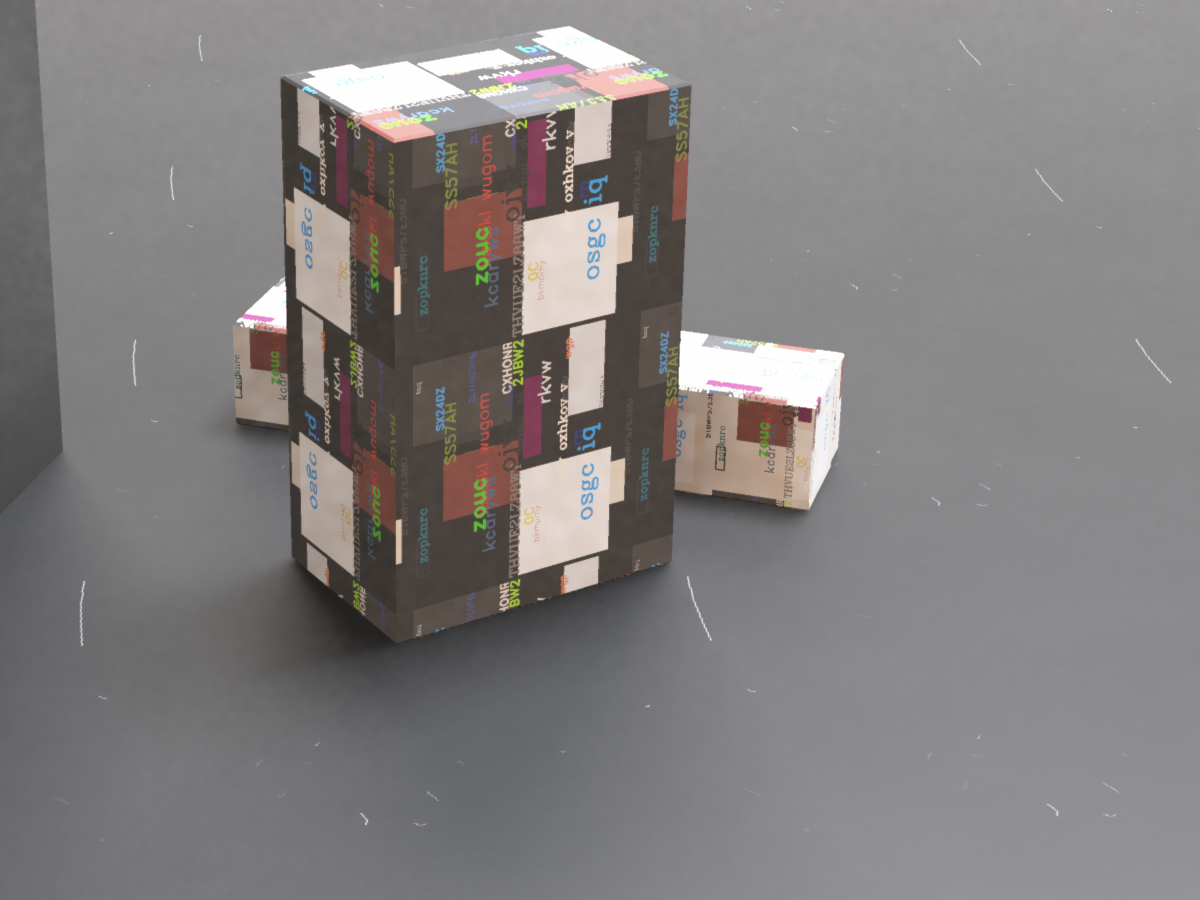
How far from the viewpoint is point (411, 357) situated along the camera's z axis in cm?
81.2

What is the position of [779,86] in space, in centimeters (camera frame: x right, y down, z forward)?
(8.5, -17.3, 134.2)

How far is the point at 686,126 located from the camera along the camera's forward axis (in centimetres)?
83.8

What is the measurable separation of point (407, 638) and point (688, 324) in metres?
0.267

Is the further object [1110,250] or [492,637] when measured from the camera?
[1110,250]

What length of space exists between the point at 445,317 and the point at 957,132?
20.84 inches

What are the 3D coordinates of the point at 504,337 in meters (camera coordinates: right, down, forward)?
(-0.028, -0.033, 0.828)

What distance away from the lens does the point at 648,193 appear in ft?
2.752

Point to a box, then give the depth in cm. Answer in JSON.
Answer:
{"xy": [482, 323], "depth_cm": 82.2}

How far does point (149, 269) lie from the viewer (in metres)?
1.114

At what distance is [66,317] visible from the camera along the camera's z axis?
3.505 ft

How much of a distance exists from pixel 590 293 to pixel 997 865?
0.211 meters

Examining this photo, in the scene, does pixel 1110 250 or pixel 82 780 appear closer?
pixel 82 780

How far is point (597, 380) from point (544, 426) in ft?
0.072

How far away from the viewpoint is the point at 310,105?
0.817 metres

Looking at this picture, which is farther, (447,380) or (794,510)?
(794,510)

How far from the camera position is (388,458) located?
826 mm

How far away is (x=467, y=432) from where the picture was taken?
83.4 centimetres
